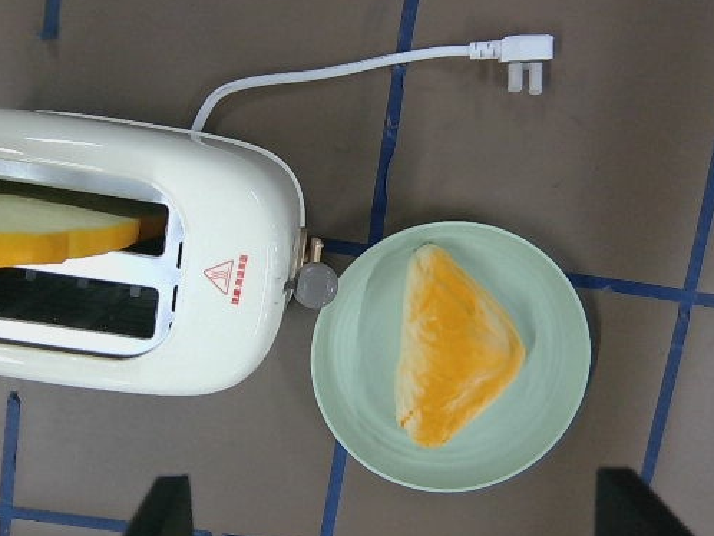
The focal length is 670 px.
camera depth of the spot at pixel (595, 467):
519 millimeters
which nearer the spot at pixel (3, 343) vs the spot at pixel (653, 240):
the spot at pixel (3, 343)
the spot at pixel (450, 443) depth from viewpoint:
500 millimeters
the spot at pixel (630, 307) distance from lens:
497 millimeters
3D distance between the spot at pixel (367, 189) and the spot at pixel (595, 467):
275 millimeters
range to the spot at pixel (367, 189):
474 millimeters
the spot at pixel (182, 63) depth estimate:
454 millimeters
